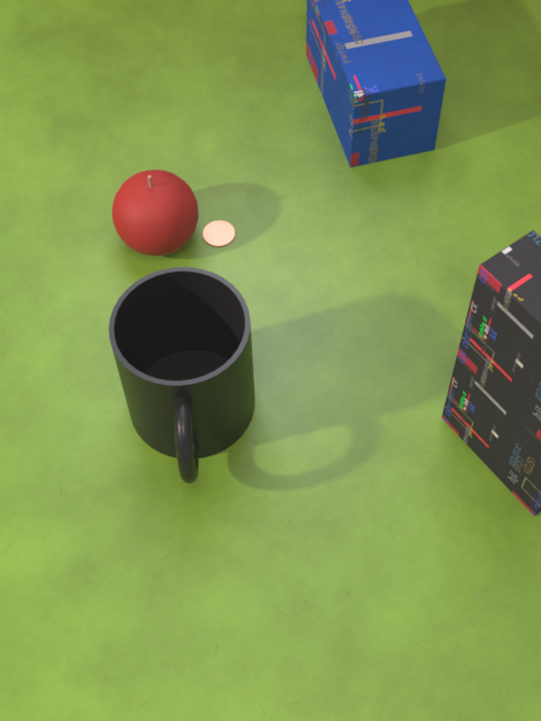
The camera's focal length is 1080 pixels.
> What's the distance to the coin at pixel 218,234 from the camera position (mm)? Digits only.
779
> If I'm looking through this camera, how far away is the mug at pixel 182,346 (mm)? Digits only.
719
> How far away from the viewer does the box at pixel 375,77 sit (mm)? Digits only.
759
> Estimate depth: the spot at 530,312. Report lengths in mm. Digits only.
541
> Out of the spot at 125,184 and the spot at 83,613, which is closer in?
spot at 83,613
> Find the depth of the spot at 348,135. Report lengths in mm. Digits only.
794
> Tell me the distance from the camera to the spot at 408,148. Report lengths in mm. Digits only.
811
